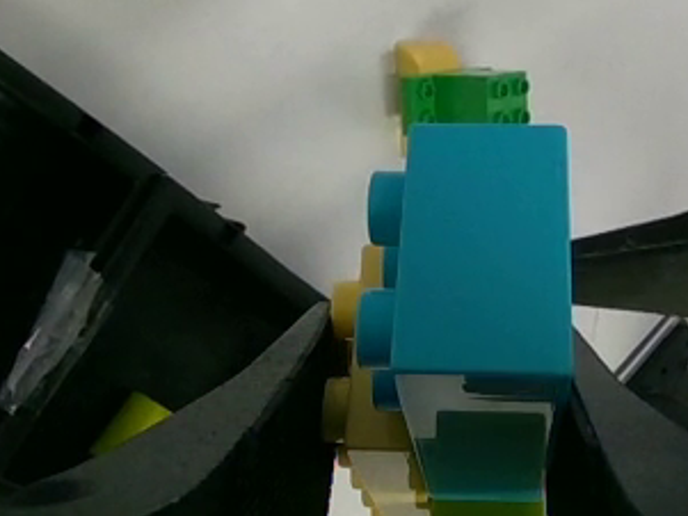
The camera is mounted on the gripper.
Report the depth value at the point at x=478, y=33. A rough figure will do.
52 cm.
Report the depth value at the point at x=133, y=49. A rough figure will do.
39 cm.
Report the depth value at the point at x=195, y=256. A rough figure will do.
39 cm.
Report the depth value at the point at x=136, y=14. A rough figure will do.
39 cm.
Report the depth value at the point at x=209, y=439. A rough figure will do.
9 cm.
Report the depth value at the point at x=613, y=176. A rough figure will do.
64 cm.
